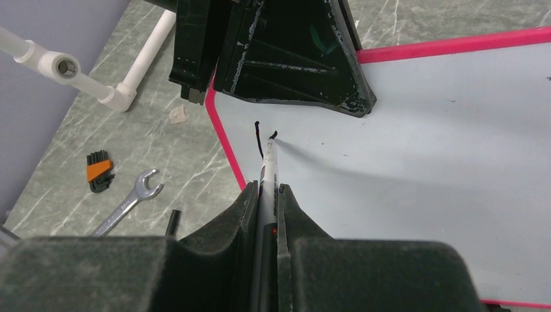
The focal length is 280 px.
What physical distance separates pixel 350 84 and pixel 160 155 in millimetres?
411

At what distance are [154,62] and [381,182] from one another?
50.8 centimetres

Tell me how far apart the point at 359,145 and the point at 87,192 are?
1.663ft

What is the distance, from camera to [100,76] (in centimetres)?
57.3

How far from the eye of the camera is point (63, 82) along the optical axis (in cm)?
39.6

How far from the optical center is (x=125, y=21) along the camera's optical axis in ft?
1.98

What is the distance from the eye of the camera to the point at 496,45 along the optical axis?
0.429 ft

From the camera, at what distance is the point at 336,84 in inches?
5.63

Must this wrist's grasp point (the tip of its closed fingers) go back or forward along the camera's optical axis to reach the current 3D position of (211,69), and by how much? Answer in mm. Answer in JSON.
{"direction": "back", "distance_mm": 27}

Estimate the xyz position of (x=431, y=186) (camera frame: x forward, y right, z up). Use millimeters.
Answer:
(197, 106, -22)

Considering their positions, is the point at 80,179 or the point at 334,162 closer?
the point at 334,162

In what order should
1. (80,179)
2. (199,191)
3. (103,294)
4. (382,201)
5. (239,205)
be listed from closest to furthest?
(103,294)
(239,205)
(382,201)
(199,191)
(80,179)

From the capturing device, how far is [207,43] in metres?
0.11

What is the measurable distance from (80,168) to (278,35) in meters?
0.54

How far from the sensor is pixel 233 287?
0.07 meters

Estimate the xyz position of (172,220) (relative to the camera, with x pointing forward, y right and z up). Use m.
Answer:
(0.426, -0.164, -0.100)

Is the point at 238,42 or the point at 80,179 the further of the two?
the point at 80,179

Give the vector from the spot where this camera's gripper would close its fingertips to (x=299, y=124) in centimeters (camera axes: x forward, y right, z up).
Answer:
(3.1, 1.8, 3.8)

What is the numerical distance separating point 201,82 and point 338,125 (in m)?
0.09

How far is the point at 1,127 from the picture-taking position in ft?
1.67

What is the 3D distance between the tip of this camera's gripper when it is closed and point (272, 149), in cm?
3.8

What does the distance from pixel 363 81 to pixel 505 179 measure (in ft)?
0.40

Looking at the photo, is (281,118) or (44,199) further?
(44,199)

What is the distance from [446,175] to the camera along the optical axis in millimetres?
188

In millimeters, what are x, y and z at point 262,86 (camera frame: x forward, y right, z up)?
(141, -9, 34)

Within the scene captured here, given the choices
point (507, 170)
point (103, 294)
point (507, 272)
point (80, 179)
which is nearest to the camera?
point (103, 294)

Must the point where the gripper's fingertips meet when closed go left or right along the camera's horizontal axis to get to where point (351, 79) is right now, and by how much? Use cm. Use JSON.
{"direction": "right", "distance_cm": 4.1}
